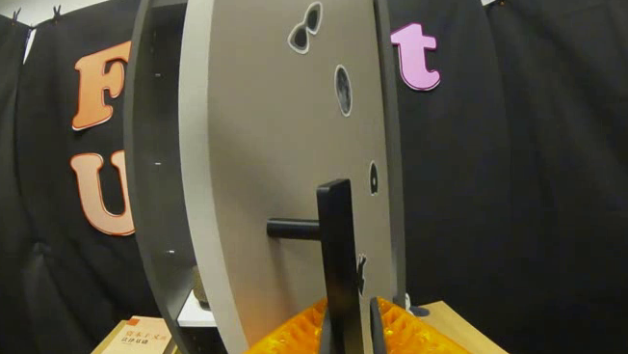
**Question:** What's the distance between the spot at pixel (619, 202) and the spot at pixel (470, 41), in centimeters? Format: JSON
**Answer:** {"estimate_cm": 74.8}

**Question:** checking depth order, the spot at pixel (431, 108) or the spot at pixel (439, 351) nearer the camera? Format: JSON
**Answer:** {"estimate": "spot at pixel (439, 351)"}

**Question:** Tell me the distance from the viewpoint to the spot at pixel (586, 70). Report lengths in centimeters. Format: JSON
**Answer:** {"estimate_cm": 57.7}

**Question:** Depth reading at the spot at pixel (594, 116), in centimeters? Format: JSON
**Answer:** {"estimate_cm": 58.2}

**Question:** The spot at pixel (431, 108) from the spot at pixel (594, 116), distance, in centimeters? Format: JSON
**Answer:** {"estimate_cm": 50.1}

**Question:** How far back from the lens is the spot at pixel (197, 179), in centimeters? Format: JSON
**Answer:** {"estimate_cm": 11.2}

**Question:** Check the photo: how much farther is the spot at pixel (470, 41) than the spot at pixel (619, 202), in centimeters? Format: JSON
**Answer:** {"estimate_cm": 34.8}

